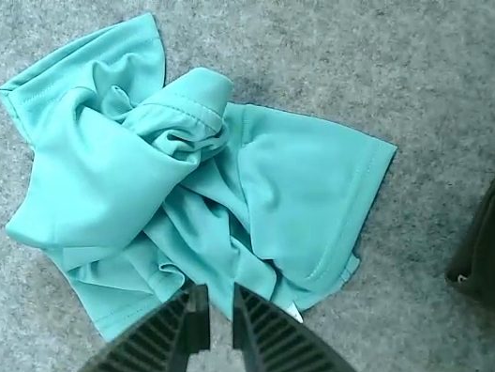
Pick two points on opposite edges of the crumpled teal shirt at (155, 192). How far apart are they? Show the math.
Real size ≈ 22.7 cm
Edge pixels: (8, 113), (338, 290)
Apparent size = √((338 - 8)² + (290 - 113)²) = 374 px
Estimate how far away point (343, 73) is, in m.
0.28
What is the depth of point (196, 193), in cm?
26.0
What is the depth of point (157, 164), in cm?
21.3
